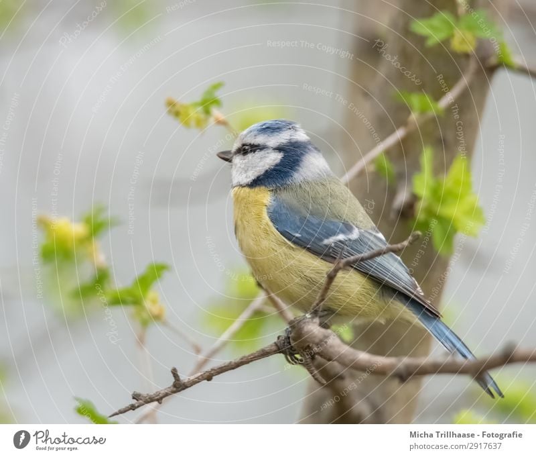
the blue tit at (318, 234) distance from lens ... 29.5 cm
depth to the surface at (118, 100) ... 31.5 cm
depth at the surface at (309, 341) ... 26.5 cm
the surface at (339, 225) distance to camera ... 29.7 cm
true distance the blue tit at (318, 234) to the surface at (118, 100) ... 8.0 cm
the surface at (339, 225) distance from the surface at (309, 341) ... 4.7 cm
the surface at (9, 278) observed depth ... 32.0 cm
